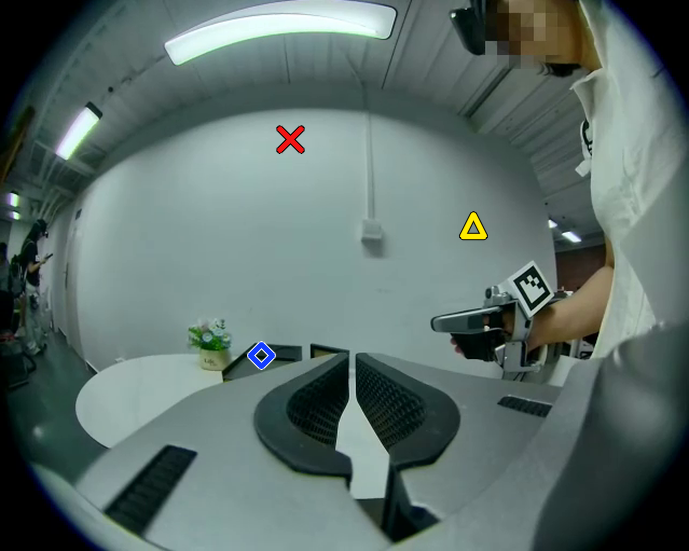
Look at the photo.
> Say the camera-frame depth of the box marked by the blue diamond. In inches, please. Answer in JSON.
{"estimate_in": 20.5}
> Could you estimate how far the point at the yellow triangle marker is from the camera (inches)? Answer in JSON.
{"estimate_in": 31.6}
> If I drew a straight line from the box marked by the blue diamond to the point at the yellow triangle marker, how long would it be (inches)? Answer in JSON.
{"estimate_in": 49.7}
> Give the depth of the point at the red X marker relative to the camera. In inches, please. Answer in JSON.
{"estimate_in": 28.2}
